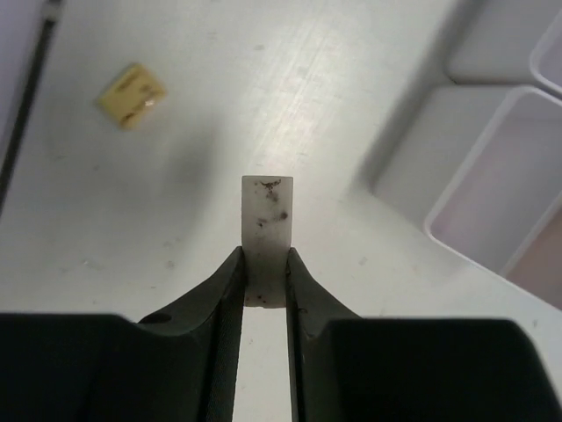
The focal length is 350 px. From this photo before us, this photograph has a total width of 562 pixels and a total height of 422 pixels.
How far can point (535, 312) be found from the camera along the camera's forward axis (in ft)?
1.168

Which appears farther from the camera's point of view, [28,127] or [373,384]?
[28,127]

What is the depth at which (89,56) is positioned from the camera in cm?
18.9

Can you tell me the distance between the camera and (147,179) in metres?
0.221

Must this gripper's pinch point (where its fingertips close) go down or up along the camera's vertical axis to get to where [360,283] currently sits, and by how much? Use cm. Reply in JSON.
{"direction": "down", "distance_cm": 4.0}

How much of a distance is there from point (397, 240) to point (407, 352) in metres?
0.263

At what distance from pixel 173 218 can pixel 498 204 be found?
0.689 ft

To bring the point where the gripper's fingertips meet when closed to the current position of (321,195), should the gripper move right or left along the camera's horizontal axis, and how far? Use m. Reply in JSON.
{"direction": "right", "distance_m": 0.036}

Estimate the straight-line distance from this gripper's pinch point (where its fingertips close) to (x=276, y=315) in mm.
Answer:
148

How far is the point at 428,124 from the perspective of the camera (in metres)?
0.228

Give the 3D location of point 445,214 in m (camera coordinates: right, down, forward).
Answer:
(0.119, -0.001, 0.248)

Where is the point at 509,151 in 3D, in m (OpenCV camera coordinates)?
(0.148, -0.042, 0.220)

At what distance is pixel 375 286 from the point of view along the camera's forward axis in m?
0.295

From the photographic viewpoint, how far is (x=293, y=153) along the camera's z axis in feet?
0.774

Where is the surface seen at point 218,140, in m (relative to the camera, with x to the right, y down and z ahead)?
(-0.041, -0.049, 0.221)

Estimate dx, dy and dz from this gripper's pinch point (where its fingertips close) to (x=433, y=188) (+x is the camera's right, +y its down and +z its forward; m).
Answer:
(0.096, -0.033, 0.053)

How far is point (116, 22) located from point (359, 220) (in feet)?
0.666

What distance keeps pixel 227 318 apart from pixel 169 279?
18.9 cm

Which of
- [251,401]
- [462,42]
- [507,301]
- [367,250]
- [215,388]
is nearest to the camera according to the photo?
[215,388]

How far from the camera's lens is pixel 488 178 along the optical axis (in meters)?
0.226

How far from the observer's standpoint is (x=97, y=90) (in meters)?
0.196

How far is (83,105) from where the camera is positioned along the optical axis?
7.76 inches

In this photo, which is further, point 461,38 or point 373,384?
point 461,38

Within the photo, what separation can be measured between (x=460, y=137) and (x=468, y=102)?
2.4cm

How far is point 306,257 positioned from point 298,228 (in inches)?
1.04

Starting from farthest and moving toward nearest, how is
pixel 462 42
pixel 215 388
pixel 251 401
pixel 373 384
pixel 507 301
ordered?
1. pixel 507 301
2. pixel 251 401
3. pixel 462 42
4. pixel 215 388
5. pixel 373 384

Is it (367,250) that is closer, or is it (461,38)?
(461,38)
